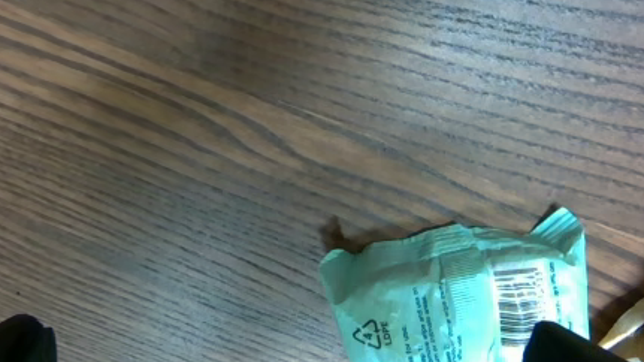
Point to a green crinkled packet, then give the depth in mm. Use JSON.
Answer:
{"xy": [465, 329], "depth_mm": 150}

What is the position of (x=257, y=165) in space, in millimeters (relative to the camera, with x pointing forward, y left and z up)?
(162, 22, 5)

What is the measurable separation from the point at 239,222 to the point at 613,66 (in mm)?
125

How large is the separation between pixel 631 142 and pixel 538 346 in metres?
0.092

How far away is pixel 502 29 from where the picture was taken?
0.482 feet

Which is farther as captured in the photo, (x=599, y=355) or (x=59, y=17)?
(x=59, y=17)

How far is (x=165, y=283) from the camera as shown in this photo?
176mm

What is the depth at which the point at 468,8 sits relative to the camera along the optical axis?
0.145m

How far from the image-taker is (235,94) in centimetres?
15.5

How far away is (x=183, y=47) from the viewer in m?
0.151

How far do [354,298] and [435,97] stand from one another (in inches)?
2.64

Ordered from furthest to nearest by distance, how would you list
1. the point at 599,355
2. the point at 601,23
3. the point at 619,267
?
the point at 619,267
the point at 601,23
the point at 599,355

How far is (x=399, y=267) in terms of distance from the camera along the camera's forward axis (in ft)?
0.515

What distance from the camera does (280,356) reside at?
0.183 metres

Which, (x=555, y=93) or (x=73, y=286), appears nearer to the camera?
(x=555, y=93)

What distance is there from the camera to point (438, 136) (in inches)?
6.17

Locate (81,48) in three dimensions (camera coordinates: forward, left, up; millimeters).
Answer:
(152, 79, 43)
